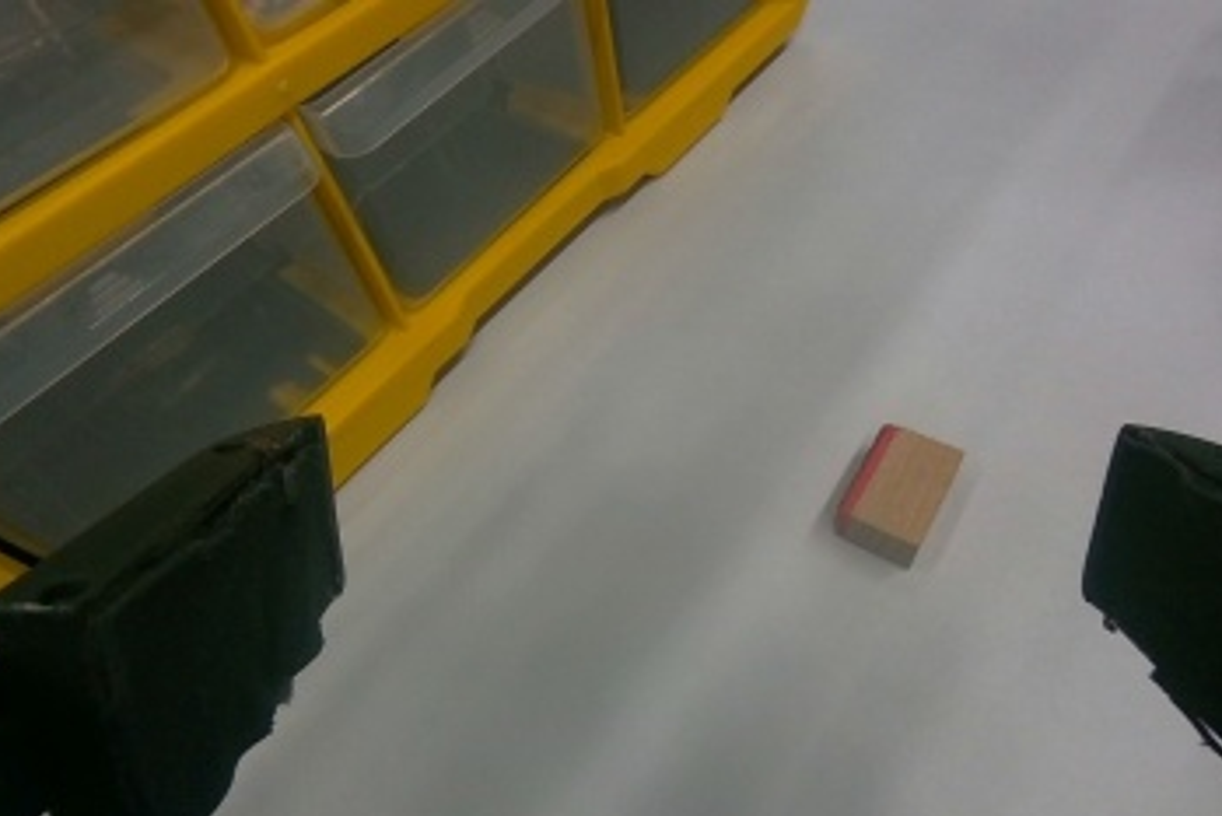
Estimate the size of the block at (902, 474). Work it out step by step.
Physical size: about 3.8 cm
Opposite edges: (866, 547), (923, 434)
Size in the image = sqrt((923 - 866)^2 + (547 - 434)^2) = 127 px
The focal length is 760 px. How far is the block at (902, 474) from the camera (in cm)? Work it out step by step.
Depth = focal length * physical size / size in the image = 760 * 3.8 / 127 = 22.7 cm
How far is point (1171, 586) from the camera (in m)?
0.076
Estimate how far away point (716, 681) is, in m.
0.206
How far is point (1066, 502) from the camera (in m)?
0.224
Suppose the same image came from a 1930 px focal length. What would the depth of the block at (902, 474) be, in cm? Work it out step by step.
Depth = focal length * physical size / size in the image = 1930 * 3.8 / 127 = 57.7 cm
